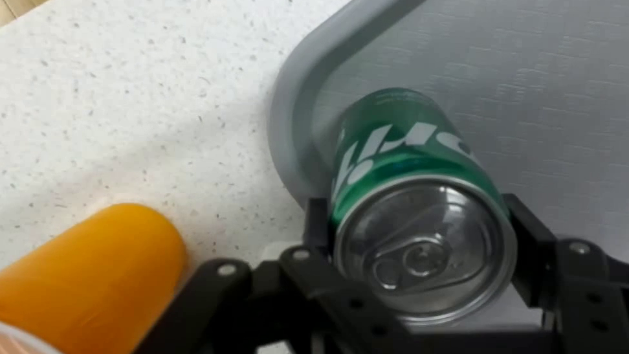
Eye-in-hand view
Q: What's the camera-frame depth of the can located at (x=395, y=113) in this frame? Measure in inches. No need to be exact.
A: 7
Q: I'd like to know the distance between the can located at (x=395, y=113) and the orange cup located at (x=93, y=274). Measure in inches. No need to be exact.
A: 5
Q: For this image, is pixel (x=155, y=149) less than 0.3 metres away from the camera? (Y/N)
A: Y
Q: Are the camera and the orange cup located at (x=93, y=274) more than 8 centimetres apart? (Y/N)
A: Y
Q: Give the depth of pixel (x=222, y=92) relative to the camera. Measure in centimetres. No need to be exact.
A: 23
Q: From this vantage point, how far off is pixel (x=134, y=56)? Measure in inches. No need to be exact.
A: 9
